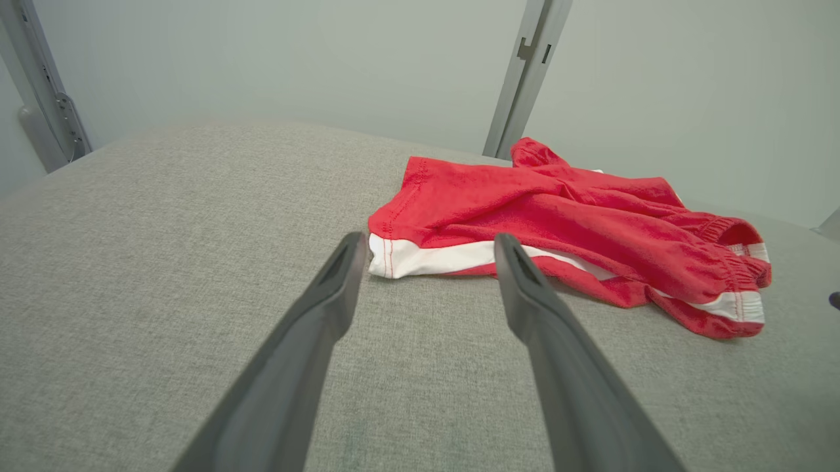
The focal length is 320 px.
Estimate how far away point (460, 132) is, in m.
0.721
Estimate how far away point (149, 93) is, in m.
0.673
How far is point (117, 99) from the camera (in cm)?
68.0
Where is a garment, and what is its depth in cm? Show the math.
Pixel: (611, 235)
Edges: (395, 196), (770, 265)
Apparent size = √((770 - 395)² + (265 - 196)²) = 381 px
True size ≈ 30.8 cm
Distance from the camera = focal length · true size / apparent size = 320 · 30.8 / 381 = 25.9 cm
